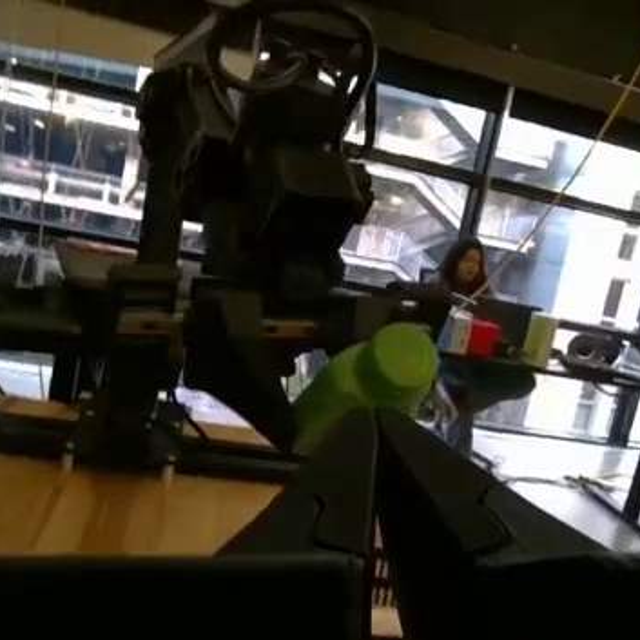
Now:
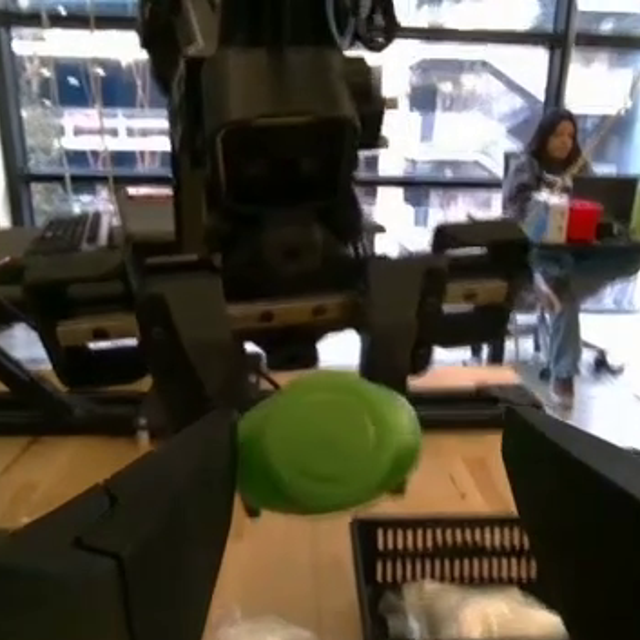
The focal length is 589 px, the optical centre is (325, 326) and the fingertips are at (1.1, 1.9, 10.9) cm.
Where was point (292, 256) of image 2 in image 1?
[299, 288]
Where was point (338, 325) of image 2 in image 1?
[312, 346]
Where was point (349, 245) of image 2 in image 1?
[334, 288]
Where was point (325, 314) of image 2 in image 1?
[310, 334]
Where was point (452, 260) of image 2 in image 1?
[400, 307]
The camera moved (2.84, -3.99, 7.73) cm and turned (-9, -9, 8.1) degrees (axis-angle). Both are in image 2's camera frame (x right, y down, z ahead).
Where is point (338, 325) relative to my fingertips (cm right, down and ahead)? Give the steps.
Match in image 1: (312, 346)
Lens distortion: small
Corrected for the turn = (312, 346) rotated by (9, 9, -8.1) degrees = (402, 248)
Shift in y = 248 - 325 = -77 px
Pixels from centre = 248 - 326 = -78 px
Depth = (focal length * move down - pixels from centre * move ahead) / shift = (589 * (-3.99) - (-78) * 7.73) / (-77) = (-2350.11 - (-602.94)) / (-77) = -1747.17 / (-77) = 22.7 cm
Right of the camera = (x - centre x) * depth / focal length = (338 - 325) * 22.7 / 589 = 0.5 cm
Down from the camera = (y - centre y) * depth / focal length = (325 - 326) * 22.7 / 589 = 0.0 cm
From the fingertips = (right, down, depth) - fingertips = (0.5, 0.0, 22.7) - (1.1, 1.9, 10.9) = (-0.6, -1.9, 11.8) cm
Between the fingers? no
